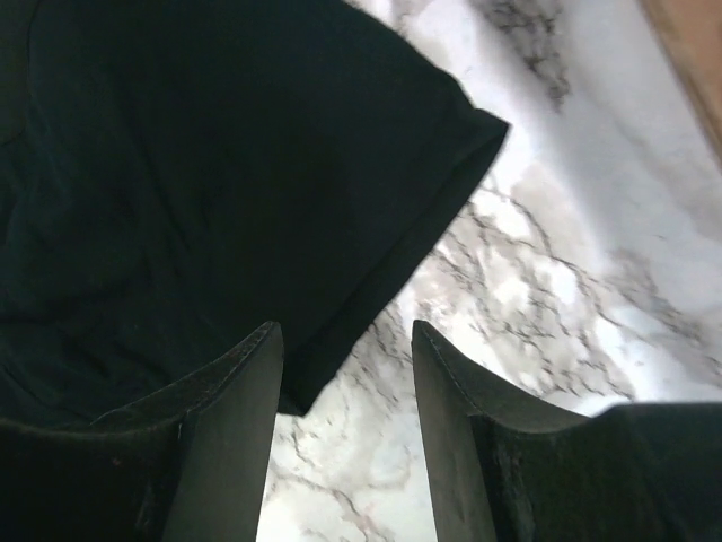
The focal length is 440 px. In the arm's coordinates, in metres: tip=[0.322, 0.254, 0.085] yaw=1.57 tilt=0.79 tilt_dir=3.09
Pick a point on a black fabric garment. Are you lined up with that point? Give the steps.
Black fabric garment: at (227, 166)
Going straight down, the gripper lands at: (343, 304)
Error right in the picture ~ -0.051 m
Error up in the picture ~ 0.063 m
Picture right, in the arm's axes = (cos(yaw), sin(yaw)) = (cos(1.57), sin(1.57)) = (0.001, 1.000)
Picture up, in the arm's axes = (-sin(yaw), cos(yaw)) = (-1.000, 0.001)
Move = error right * picture right + error up * picture up = -0.051 * (0.001, 1.000) + 0.063 * (-1.000, 0.001) = (-0.063, -0.051) m
Target = tip + move = (0.322, 0.254) + (-0.063, -0.051) = (0.259, 0.203) m
Distance to move = sqrt((-0.063)**2 + (-0.051)**2) = 0.081 m
Lined up (within 0.02 m)? 0.081 >= 0.02, so no
